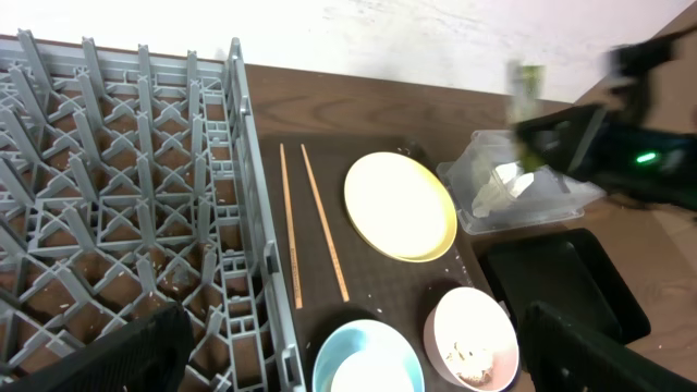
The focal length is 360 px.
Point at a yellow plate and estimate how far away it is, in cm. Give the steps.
Pixel: (400, 207)
Edge pixels: (355, 163), (443, 251)
Size in pixels = sqrt((443 - 355)^2 + (251 - 163)^2) = 124 px
Real size ≈ 18.4 cm
Depth = focal length * real size / size in pixels = 360 * 18.4 / 124 = 53.4 cm
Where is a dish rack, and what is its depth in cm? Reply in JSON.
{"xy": [136, 224], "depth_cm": 37.9}
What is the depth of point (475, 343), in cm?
45.0
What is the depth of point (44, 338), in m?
0.30
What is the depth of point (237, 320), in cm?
36.3
